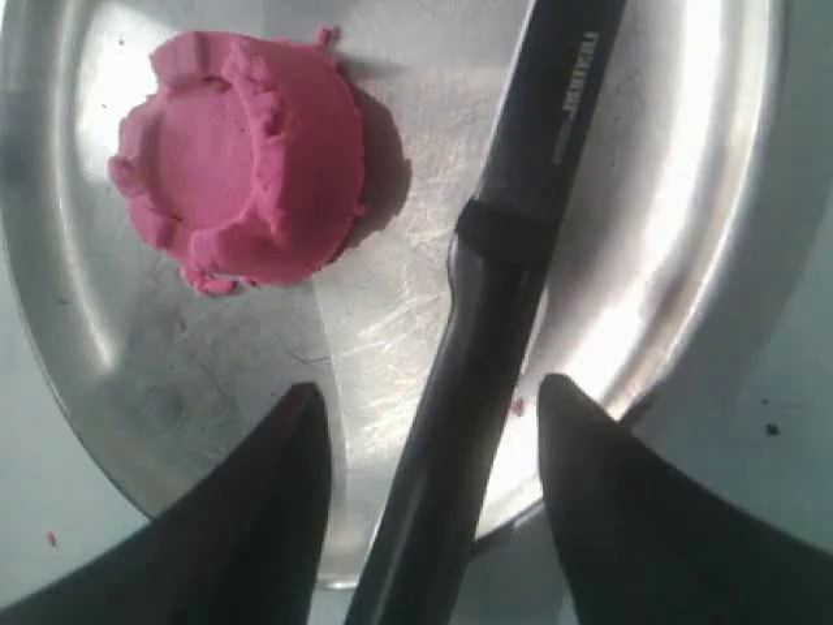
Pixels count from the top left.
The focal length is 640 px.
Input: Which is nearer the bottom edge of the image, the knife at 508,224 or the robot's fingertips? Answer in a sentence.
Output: The robot's fingertips are closer to the bottom edge than the knife at 508,224.
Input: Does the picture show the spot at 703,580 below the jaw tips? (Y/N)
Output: Y.
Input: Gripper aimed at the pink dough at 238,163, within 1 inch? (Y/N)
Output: N
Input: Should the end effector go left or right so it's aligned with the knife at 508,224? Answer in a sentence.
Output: Relative to my fingers, the knife at 508,224 is on my right.
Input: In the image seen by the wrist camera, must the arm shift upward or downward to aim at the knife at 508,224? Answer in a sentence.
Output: For the fingers to point right at the knife at 508,224, the wrist-cam view says move up.
